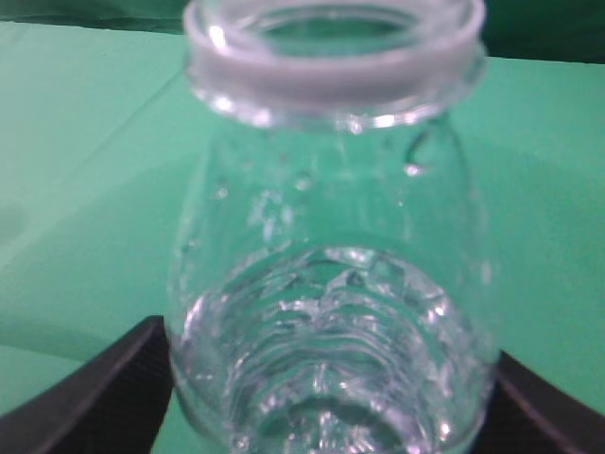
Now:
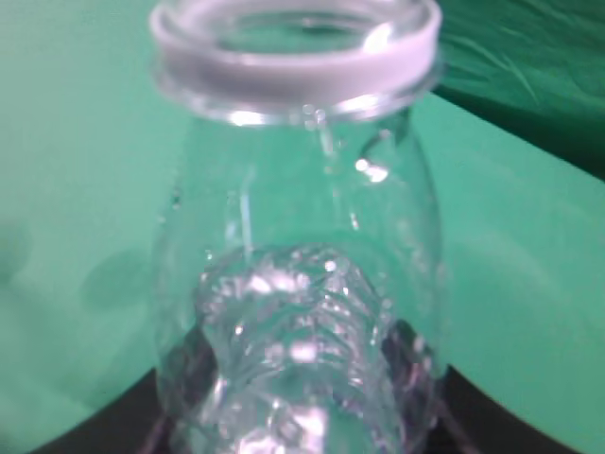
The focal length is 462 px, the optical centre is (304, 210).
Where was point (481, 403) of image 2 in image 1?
on the gripper
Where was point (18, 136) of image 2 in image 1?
out of view
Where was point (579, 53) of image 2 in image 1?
out of view
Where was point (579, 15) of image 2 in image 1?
out of view
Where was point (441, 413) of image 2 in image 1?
on the gripper
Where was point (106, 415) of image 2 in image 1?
on the gripper
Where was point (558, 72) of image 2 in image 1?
out of view
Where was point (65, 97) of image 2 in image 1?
out of view
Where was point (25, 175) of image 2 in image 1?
out of view
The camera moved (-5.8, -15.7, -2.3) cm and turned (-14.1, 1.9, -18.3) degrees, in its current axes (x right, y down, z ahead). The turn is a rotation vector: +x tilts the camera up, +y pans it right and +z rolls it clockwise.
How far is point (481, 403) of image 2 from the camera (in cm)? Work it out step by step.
Match in image 1: it moves with the camera, so can't triangulate
Depth by eye ≈ 7.9 cm
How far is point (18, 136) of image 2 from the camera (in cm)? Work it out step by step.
Match in image 1: out of view, so can't triangulate
Depth by eye ≈ 32.3 cm
